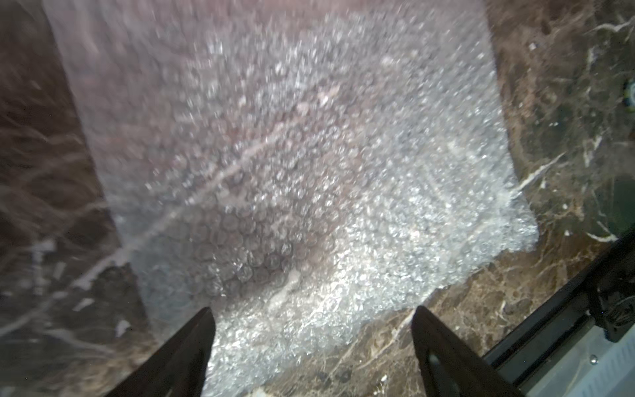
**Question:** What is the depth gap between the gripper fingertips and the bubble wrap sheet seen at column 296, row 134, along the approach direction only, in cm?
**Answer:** 9.4

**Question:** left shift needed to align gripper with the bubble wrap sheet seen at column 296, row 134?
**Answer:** yes

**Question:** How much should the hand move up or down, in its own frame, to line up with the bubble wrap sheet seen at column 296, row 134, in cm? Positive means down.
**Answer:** -5.1

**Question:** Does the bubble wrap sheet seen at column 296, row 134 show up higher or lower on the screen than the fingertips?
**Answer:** higher

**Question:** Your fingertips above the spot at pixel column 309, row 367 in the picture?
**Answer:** yes

